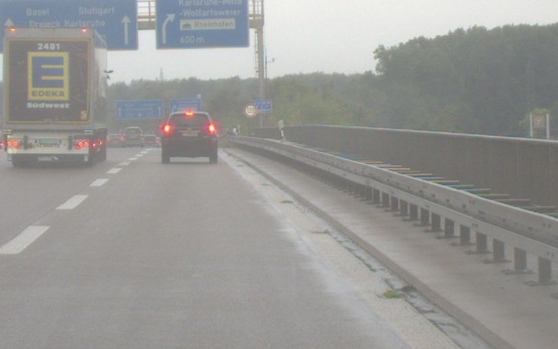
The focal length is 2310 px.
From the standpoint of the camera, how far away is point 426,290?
19600mm

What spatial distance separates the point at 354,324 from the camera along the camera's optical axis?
17.0 meters

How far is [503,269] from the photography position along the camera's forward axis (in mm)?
20430

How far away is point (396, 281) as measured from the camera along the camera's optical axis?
67.5 feet

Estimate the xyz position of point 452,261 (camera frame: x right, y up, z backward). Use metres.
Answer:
(1.62, -0.81, -21.69)

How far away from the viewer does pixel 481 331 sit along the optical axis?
1557cm

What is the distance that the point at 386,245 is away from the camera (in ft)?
81.4

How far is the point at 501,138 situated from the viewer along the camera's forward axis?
29.1 meters

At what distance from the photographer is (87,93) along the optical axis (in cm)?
6488

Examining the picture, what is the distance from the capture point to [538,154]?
1022 inches

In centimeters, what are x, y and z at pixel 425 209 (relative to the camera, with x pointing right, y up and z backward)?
(191, -45, -3024)

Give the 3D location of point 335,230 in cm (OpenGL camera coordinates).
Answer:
(71, -70, -2903)
